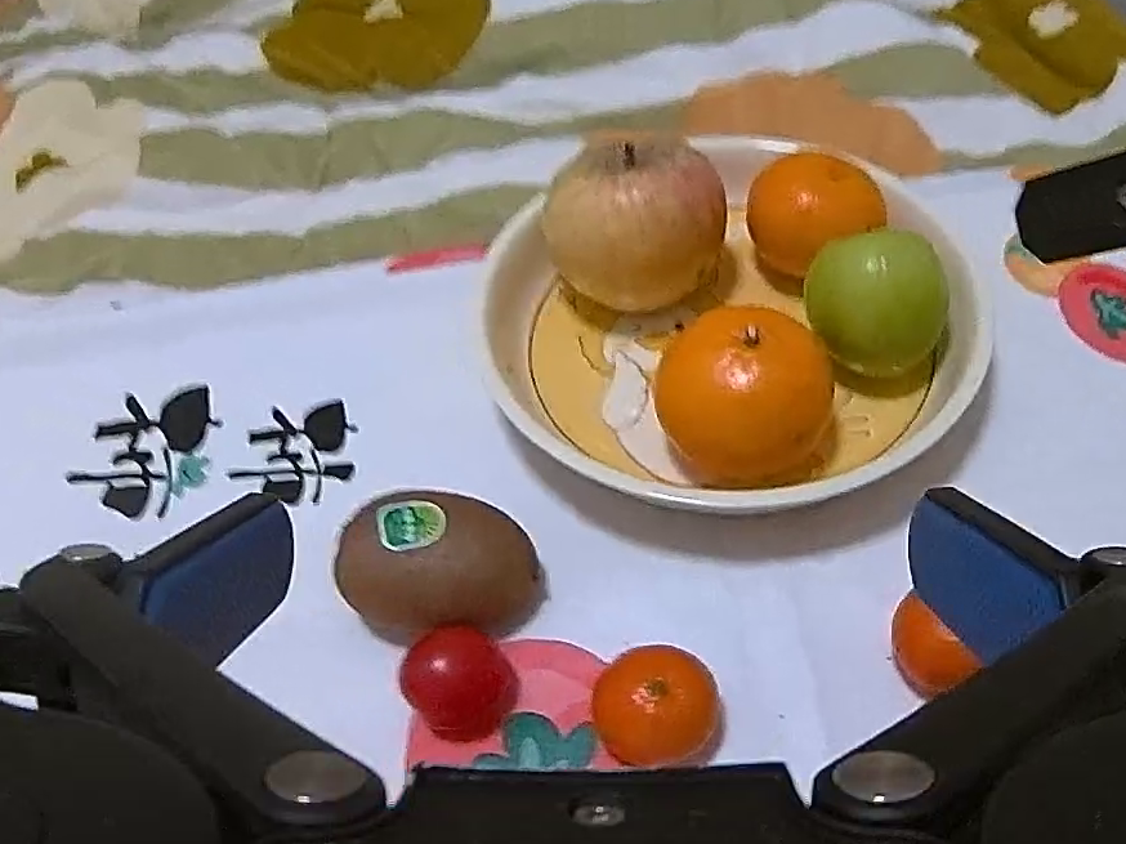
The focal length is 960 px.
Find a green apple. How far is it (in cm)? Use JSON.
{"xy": [874, 291], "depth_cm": 33.0}
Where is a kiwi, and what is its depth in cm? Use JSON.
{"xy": [423, 559], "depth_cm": 28.3}
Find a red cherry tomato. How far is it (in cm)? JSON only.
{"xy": [459, 682], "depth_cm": 26.5}
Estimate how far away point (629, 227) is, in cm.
35.5
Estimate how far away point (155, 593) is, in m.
0.100
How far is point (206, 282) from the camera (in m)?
0.746
